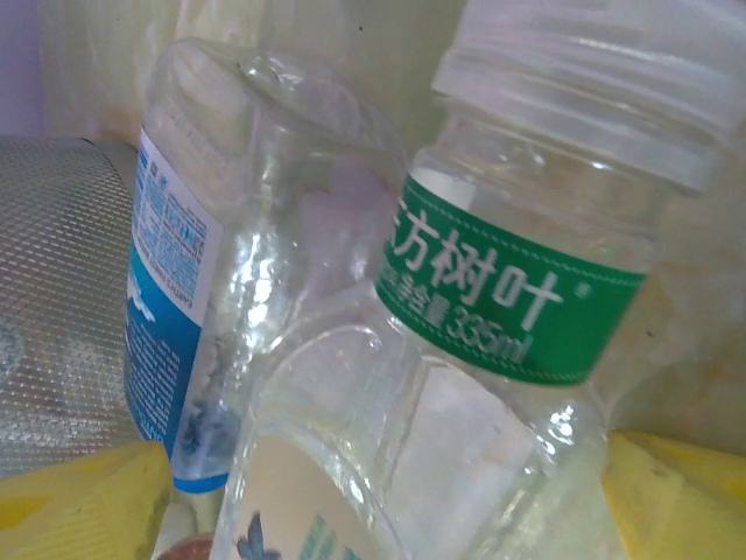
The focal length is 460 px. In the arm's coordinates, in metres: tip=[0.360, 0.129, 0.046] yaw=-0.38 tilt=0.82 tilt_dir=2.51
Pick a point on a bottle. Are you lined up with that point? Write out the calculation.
Bottle: pixel (268, 169)
Spot straight below the gripper: (475, 401)
Gap right in the image ≈ -0.022 m
Gap up in the image ≈ 0.058 m
Image right, in the arm's axes = (cos(yaw), sin(yaw)) = (cos(-0.38), sin(-0.38)) = (0.929, -0.371)
Image up, in the arm's axes = (-sin(yaw), cos(yaw)) = (0.371, 0.929)
Move = gap right * image right + gap up * image up = -0.022 * (0.929, -0.371) + 0.058 * (0.371, 0.929) = (0.001, 0.062) m
New position = tip + move = (0.360, 0.129) + (0.001, 0.062) = (0.361, 0.191) m
Length of the move = sqrt(0.001^2 + 0.062^2) = 0.062 m
Lined up (within 0.02 m)? 0.062 >= 0.02, so no
